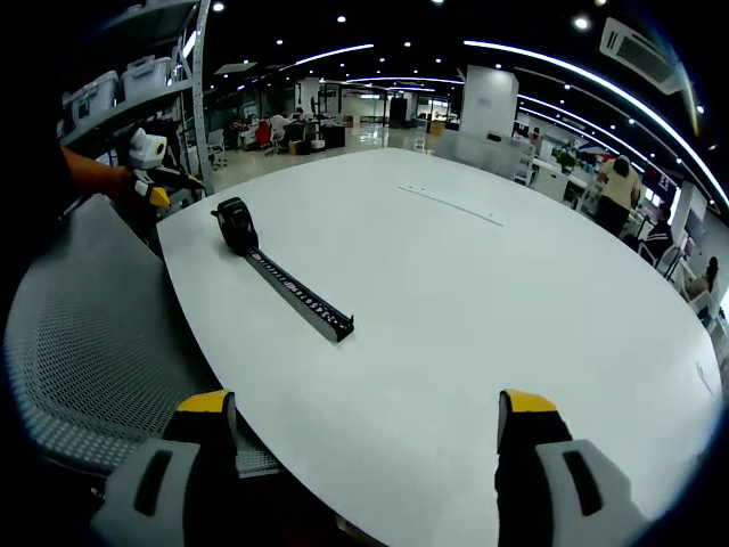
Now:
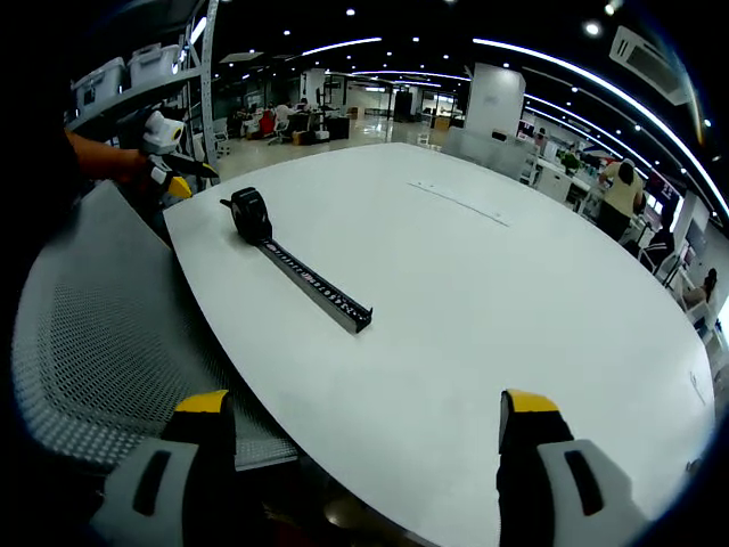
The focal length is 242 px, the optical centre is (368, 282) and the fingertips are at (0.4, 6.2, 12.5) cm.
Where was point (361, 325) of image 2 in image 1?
[342, 334]
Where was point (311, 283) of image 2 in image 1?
[293, 292]
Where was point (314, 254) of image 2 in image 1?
[300, 261]
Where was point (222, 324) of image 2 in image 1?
[208, 337]
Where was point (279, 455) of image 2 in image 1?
[262, 466]
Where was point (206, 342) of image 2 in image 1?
[193, 356]
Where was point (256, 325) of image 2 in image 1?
[240, 336]
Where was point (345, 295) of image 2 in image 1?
[326, 303]
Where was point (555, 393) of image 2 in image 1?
[555, 392]
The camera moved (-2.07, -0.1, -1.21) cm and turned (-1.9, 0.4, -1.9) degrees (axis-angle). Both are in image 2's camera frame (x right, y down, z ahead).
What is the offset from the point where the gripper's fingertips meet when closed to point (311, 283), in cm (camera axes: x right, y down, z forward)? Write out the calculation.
In image 1: (293, 292)
Lens distortion: too large to triangulate
Depth by eye ≈ 30.1 cm
Right of the camera ≈ -7.3 cm
Down from the camera ≈ 0.1 cm
From the fingertips = (right, down, depth) - fingertips = (-7.3, 0.1, 30.1) - (0.4, 6.2, 12.5) = (-7.7, -6.1, 17.6) cm
Between the fingers? no
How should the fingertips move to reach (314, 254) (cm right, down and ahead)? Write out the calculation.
In image 1: (300, 261)
Lens distortion: too large to triangulate
Depth by eye ≈ 35.9 cm
Right of the camera ≈ -8.2 cm
Down from the camera ≈ -4.2 cm
From the fingertips = (right, down, depth) - fingertips = (-8.2, -4.2, 35.9) - (0.4, 6.2, 12.5) = (-8.6, -10.4, 23.4) cm
Between the fingers? no
